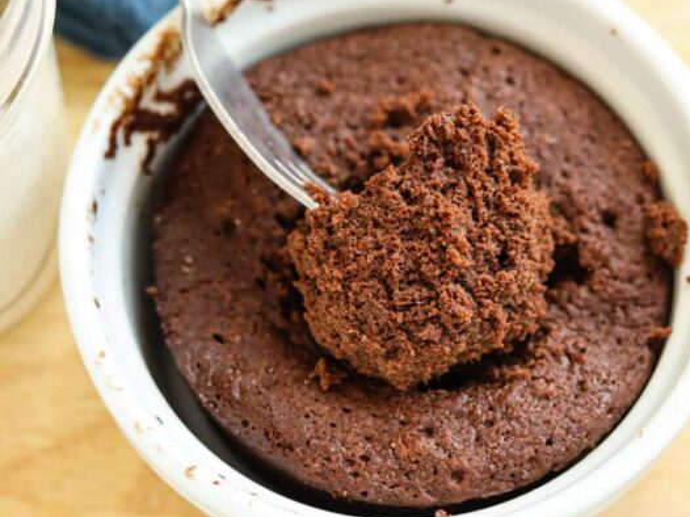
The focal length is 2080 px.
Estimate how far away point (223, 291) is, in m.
0.29
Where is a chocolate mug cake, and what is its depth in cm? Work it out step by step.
Position in the image: (455, 386)
Opposite edges: (156, 303), (684, 244)
Size in the image = sqrt((684 - 156)^2 + (303 - 244)^2) = 531 px
Physical size ≈ 7.3 cm
Depth = focal length * physical size / size in the image = 2080 * 7.3 / 531 = 28.6 cm
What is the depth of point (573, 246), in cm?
28.9
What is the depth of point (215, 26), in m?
0.30
